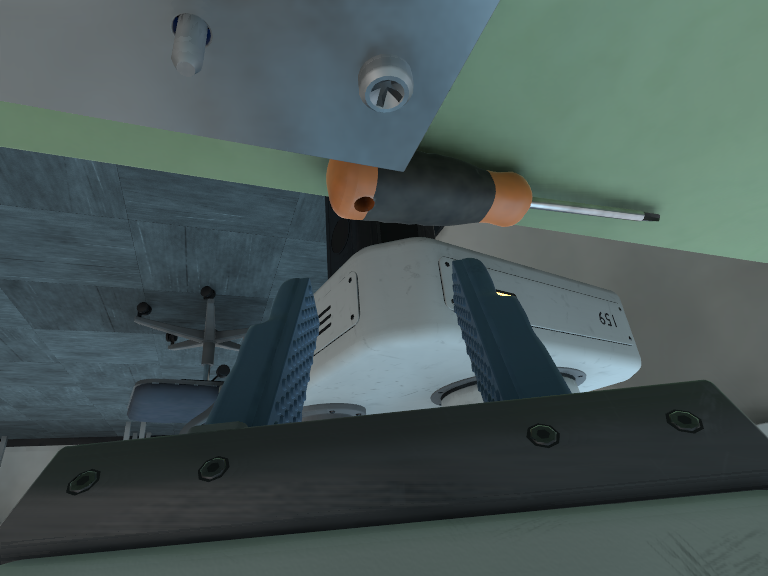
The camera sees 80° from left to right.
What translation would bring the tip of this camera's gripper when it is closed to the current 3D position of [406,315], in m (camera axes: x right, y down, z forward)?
(0.017, 0.019, 0.174)

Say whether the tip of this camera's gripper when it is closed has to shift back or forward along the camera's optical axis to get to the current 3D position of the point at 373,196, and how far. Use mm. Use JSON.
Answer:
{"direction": "forward", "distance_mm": 30}

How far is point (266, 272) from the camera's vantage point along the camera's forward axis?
6.258 ft

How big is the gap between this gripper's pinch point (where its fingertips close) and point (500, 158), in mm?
106

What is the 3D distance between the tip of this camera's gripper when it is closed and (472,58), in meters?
0.095

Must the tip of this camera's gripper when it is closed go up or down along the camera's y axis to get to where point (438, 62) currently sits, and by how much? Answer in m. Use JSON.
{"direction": "up", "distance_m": 0.039}

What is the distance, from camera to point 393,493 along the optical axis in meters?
0.063

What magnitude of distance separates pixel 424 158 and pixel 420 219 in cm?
2.7

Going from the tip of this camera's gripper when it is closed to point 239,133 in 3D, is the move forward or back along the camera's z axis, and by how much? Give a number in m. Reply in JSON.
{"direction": "back", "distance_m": 0.079}

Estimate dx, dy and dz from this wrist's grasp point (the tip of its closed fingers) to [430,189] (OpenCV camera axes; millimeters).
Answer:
(21, -45, 36)

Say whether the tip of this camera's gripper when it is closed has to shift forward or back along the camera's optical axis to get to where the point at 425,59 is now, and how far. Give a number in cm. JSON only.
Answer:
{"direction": "back", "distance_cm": 9.0}

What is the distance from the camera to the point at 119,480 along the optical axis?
0.232 ft

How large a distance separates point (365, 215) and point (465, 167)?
0.053m

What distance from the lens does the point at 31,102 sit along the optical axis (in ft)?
0.246

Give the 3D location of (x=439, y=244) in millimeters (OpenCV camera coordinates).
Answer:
(45, -35, 370)

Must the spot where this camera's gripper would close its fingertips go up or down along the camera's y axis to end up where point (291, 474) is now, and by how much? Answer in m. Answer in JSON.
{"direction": "down", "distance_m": 0.026}

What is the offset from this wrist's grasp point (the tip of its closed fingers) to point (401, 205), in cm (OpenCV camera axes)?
(0.8, -3.8, 3.8)

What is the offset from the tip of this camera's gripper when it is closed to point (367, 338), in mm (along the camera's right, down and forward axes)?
(-12, 36, 177)

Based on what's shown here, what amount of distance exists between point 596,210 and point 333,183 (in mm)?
152

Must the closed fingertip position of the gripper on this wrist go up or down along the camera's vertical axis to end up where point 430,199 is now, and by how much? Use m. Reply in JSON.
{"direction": "up", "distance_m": 0.041}
